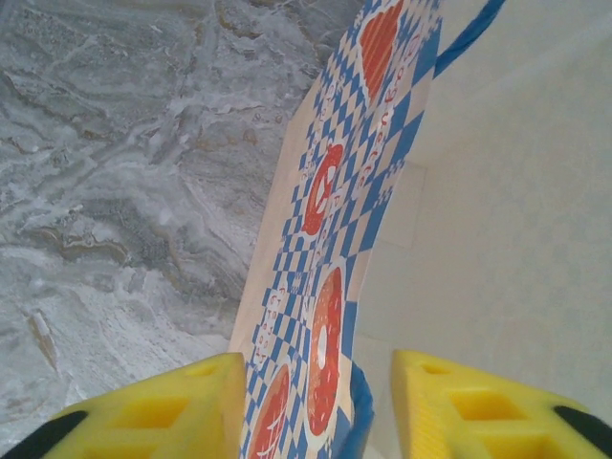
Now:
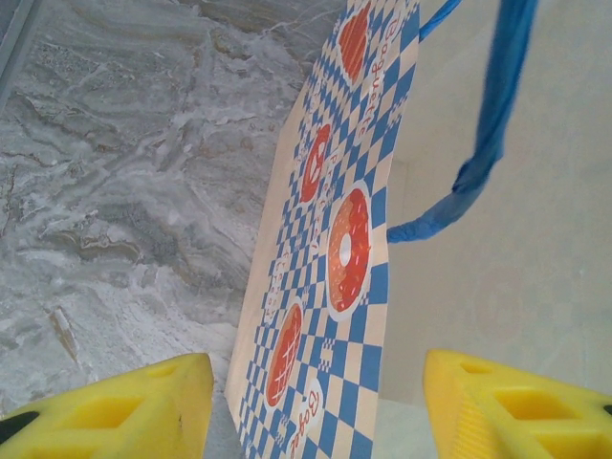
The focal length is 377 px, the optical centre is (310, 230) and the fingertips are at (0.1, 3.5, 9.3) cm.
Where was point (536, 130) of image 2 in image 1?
[590, 167]
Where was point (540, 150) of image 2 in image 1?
[594, 193]
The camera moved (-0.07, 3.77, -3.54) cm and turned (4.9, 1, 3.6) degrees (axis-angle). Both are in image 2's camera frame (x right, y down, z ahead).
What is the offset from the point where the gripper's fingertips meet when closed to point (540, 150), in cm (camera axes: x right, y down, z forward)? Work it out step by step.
In image 1: (594, 193)
Lens distortion: small
Without the rotation = (594, 193) rotated by (-4.9, -1, -3.6) degrees = (580, 208)
Parallax in y = 208 - 150 = 58 px
Pixels from centre = 208 - 230 = -22 px
Depth = (focal length * move down - pixels from centre * move ahead) / parallax = (377 * 3.77 - (-22) * (-3.54)) / 58 = (1421.29 - 77.88) / 58 = 1343.41 / 58 = 23.2 cm
Right of the camera: about 14.4 cm
Down from the camera: about -4.9 cm
Offset = (right, down, depth) - fingertips = (14.4, -4.9, 23.2) - (0.1, 3.5, 9.3) = (14.3, -8.4, 13.9) cm
Between the fingers? no
